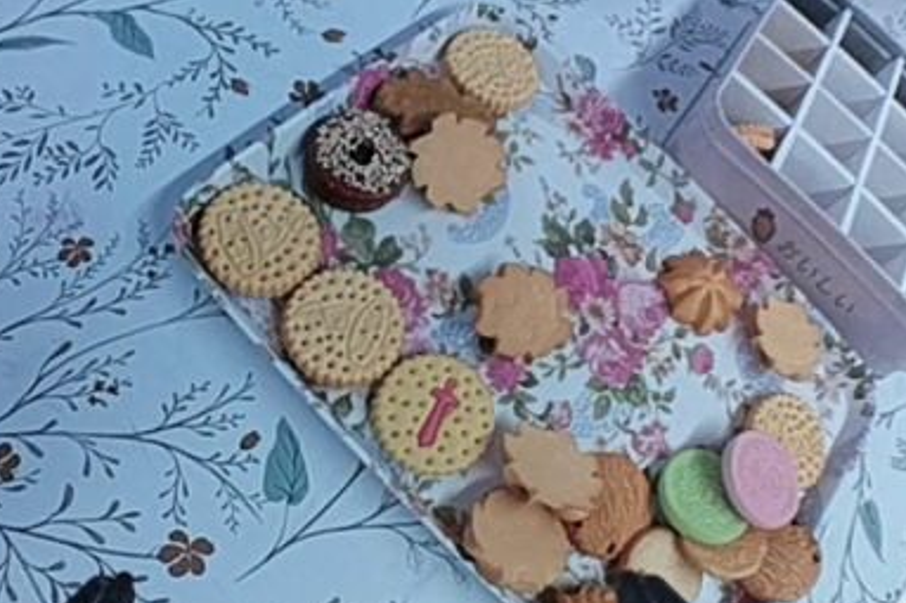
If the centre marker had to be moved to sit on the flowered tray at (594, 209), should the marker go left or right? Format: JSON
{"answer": "right"}

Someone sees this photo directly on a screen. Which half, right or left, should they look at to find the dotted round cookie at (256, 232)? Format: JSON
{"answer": "left"}

